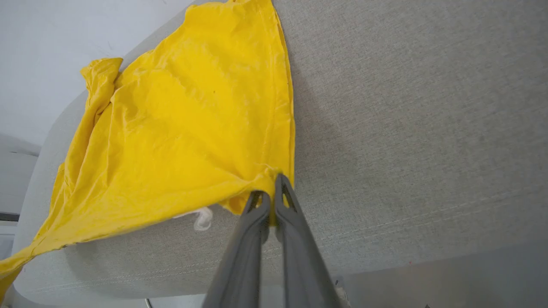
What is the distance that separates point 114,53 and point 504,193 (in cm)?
87.2

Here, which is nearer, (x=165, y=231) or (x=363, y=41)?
(x=363, y=41)

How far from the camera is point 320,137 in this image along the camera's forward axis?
0.182 meters

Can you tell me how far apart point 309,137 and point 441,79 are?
0.108 m

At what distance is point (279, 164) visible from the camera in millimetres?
157

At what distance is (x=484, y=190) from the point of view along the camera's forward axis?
0.435 ft

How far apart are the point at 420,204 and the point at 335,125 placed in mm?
85

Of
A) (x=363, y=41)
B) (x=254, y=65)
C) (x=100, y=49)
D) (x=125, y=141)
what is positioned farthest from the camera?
(x=100, y=49)

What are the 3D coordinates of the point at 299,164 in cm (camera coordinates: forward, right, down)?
(18.6, 2.3, 1.0)

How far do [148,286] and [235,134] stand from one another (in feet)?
0.728

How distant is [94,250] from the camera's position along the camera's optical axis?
0.951 feet

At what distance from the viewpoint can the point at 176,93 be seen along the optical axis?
0.822ft

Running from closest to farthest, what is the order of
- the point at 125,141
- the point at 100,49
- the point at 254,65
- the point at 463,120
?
the point at 463,120 → the point at 254,65 → the point at 125,141 → the point at 100,49

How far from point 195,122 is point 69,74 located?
0.765 meters

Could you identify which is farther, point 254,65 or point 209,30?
point 209,30

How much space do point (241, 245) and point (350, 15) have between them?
8.87 inches

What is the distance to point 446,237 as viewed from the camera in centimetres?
13.9

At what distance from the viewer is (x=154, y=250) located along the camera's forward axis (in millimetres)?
244

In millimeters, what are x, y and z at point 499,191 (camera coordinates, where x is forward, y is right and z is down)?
(129, 147, 25)

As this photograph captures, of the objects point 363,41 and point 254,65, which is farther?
point 254,65

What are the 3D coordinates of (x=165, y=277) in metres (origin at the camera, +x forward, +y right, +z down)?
(0.236, -0.122, 0.142)

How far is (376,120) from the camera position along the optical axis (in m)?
0.166

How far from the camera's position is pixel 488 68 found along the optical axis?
141 mm
